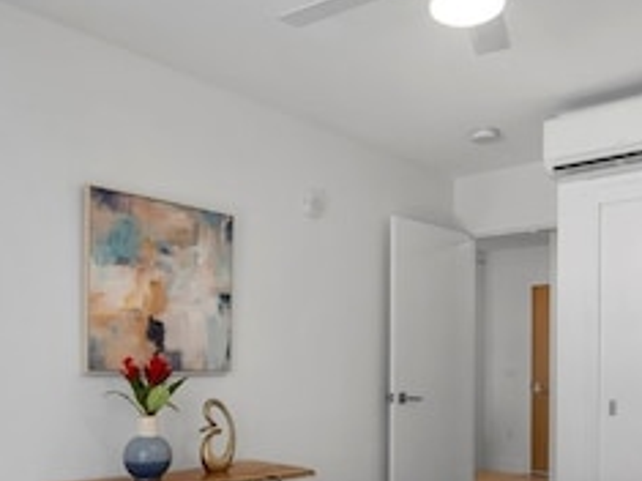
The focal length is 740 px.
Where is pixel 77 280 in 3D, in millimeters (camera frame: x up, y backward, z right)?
(-171, -2837, -915)

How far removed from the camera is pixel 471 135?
4.11 metres

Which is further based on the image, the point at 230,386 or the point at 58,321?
the point at 230,386

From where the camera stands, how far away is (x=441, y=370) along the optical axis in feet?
14.6

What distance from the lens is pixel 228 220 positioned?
3.42 m

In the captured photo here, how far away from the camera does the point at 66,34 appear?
2968 mm

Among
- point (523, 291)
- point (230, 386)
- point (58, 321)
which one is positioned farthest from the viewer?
point (523, 291)

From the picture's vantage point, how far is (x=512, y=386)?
648 cm

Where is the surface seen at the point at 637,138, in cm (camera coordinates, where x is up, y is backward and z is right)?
(43, -339, 143)

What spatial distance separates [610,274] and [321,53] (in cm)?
177

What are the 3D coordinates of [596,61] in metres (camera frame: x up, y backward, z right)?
(0.71, -3.17, 1.14)

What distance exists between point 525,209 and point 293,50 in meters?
2.10

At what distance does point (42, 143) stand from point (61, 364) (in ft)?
2.66

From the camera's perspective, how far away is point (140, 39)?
306 centimetres

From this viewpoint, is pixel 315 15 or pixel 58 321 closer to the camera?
pixel 315 15

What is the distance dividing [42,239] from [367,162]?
2.05 m

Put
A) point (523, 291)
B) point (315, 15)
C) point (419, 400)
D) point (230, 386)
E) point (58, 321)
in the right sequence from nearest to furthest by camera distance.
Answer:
point (315, 15) → point (58, 321) → point (230, 386) → point (419, 400) → point (523, 291)

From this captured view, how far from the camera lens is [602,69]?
3244 millimetres

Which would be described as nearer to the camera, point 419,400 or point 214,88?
point 214,88

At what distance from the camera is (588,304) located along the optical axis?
3.68 metres

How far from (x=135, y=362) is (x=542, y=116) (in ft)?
7.61

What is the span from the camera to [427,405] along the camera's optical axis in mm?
4301

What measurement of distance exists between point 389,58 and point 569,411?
6.35 feet
